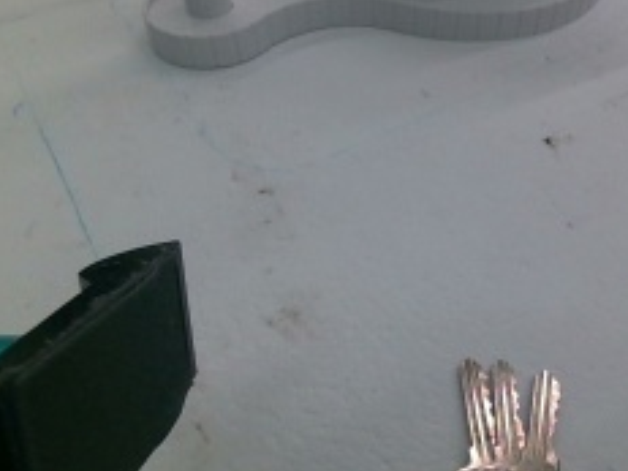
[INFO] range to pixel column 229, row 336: 18.8 cm.
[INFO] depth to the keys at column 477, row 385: 16.8 cm.
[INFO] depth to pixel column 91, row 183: 23.5 cm.
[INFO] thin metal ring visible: No.
